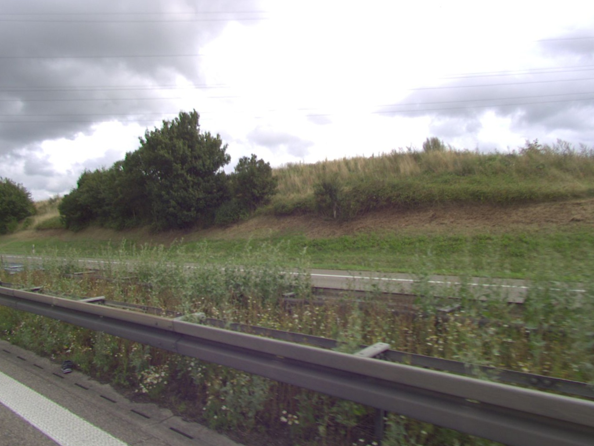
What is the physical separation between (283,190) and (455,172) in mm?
12397

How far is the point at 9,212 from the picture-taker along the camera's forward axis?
59.6 m

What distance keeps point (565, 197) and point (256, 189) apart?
17.8 meters

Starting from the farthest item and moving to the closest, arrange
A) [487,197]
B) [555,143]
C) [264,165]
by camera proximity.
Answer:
[264,165] → [555,143] → [487,197]

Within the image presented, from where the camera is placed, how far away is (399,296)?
476 centimetres

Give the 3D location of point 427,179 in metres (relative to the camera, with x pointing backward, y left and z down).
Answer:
(-26.70, -7.76, -2.54)

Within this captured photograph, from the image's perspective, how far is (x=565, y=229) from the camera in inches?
689

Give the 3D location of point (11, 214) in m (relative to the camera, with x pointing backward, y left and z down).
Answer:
(-60.40, 40.81, -1.16)

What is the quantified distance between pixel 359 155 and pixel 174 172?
561 inches

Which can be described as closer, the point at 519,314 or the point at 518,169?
the point at 519,314

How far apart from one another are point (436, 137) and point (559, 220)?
16044mm

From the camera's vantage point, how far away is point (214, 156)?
106 ft

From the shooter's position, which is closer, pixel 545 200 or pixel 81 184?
pixel 545 200

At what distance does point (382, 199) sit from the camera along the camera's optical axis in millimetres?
24151

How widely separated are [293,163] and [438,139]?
13286 mm

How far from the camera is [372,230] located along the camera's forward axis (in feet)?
74.7

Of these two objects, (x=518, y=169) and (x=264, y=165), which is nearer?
(x=518, y=169)

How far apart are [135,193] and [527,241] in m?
29.4

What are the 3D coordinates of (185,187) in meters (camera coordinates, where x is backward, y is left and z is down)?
(-31.31, 8.08, -2.47)

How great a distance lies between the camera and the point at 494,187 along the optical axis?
2095 cm

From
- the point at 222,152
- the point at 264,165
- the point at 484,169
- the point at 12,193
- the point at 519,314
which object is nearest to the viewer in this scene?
the point at 519,314

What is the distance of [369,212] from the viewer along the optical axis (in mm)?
24567

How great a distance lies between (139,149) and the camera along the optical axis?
127ft
